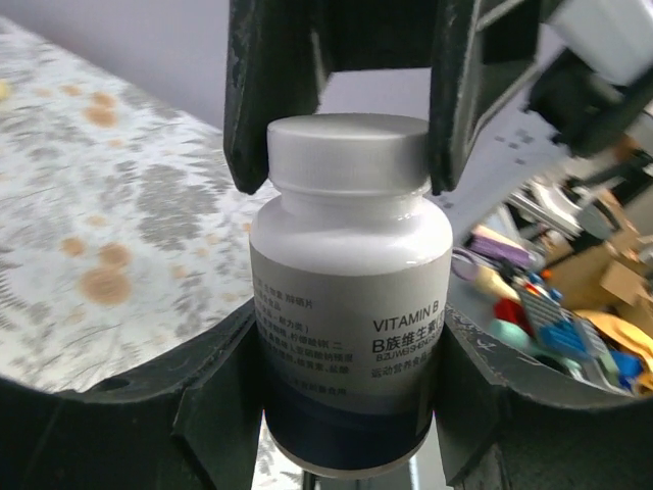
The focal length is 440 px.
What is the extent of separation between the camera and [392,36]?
14.8 cm

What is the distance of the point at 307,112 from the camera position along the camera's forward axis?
0.427 feet

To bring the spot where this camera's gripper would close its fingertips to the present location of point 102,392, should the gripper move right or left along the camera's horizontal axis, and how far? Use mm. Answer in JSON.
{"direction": "left", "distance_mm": 42}

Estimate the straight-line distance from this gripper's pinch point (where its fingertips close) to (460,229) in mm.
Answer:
372

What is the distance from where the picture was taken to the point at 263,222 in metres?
0.103

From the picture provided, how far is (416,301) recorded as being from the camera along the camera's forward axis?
9.9 cm

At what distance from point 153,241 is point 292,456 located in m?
0.454

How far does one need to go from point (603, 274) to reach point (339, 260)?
3.190m

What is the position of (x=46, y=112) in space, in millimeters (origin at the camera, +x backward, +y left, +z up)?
(-569, 349, 165)

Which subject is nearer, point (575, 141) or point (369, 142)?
point (369, 142)

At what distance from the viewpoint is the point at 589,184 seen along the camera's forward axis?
140.5 cm

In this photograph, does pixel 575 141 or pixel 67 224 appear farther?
pixel 67 224

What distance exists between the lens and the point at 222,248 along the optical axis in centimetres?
57.1

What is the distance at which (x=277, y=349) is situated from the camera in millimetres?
107

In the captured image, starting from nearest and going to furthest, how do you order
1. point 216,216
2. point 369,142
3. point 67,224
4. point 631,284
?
1. point 369,142
2. point 67,224
3. point 216,216
4. point 631,284

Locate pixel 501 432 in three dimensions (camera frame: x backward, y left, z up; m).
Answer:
(-0.070, -0.029, -0.031)

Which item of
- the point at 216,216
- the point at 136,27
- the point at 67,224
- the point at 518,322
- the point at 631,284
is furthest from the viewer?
the point at 631,284

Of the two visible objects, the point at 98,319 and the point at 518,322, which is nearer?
the point at 98,319

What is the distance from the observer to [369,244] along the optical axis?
0.303 ft

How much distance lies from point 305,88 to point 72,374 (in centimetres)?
36.6

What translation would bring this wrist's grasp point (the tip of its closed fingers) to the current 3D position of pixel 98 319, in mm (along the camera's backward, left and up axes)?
(-278, 223, -50)

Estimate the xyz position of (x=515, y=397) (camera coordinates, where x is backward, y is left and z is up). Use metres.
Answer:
(-0.066, -0.029, -0.024)

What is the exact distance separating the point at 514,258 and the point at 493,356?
0.958 m

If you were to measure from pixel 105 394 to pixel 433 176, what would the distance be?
0.226 ft

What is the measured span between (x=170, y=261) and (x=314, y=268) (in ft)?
1.502

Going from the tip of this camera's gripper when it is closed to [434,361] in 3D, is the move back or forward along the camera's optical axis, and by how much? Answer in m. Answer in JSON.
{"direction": "back", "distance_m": 0.038}

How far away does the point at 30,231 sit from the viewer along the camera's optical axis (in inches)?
17.77
